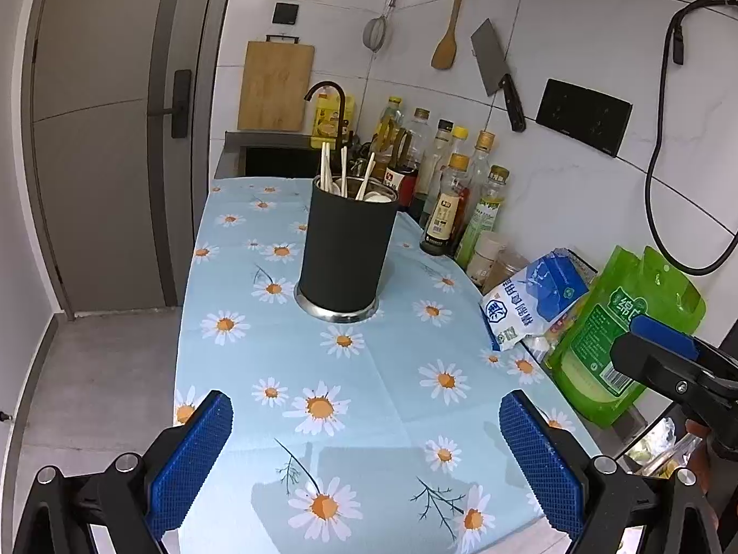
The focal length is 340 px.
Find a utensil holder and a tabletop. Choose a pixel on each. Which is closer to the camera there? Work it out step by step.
Utensil holder: at (348, 254), depth: about 38.9 cm
Tabletop: at (367, 416), depth: about 33.0 cm
Comparison: 33.0 < 38.9
Answer: tabletop
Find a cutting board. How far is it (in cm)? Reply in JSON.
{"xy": [275, 86], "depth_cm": 104.7}
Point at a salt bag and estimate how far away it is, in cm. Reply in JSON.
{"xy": [535, 302], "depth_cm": 45.9}
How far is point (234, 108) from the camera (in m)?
1.064
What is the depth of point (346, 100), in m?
1.146
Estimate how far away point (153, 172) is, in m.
1.105
